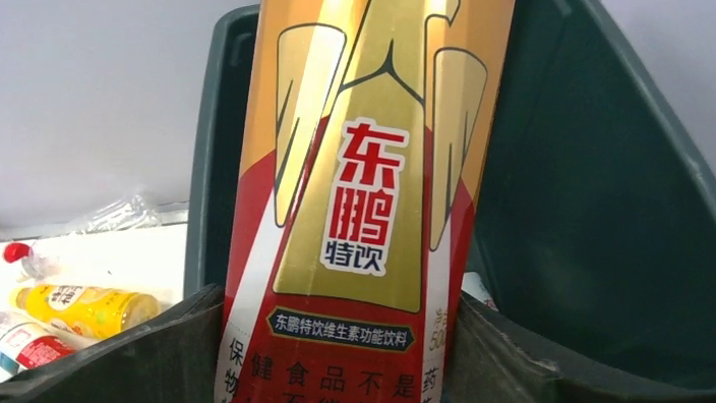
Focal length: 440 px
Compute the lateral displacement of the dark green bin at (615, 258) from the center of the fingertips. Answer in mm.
185 millimetres right
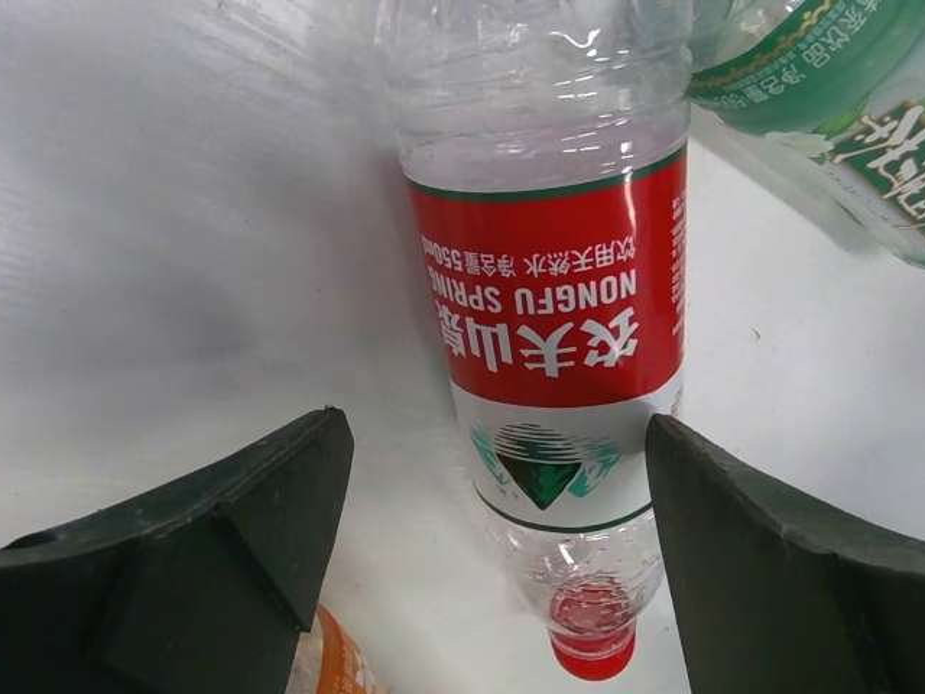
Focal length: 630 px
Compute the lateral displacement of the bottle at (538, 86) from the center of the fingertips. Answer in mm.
9 millimetres right
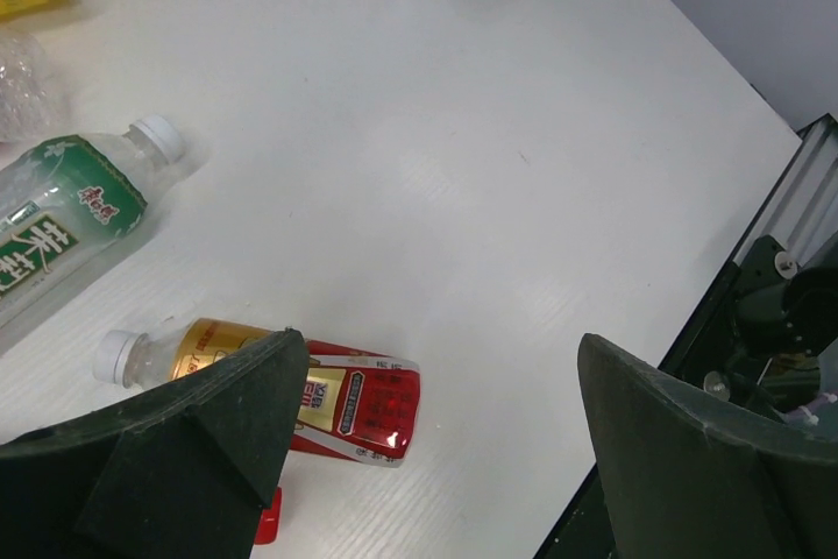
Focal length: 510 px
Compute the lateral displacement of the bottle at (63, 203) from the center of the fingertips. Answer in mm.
211 millimetres left
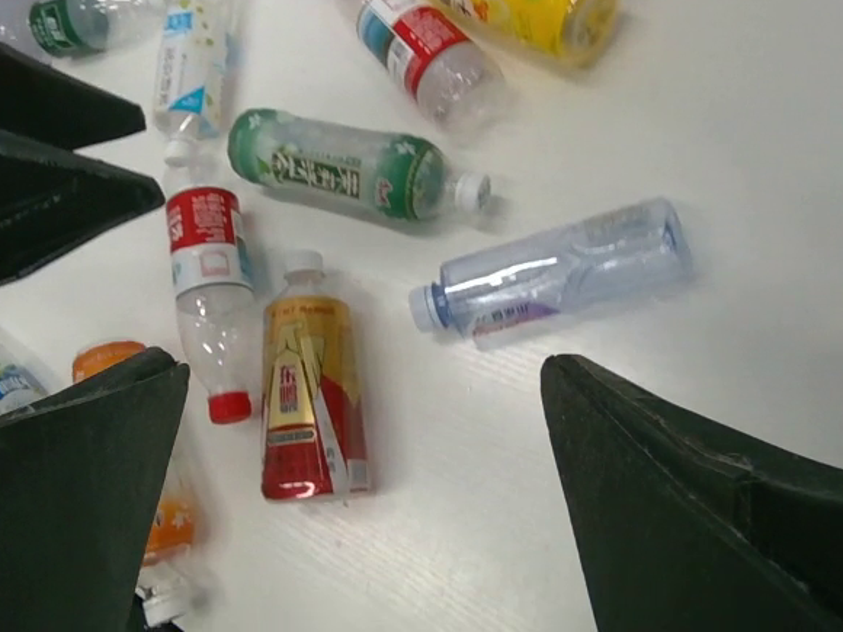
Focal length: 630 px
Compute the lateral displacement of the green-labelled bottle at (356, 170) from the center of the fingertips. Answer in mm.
9 millimetres left
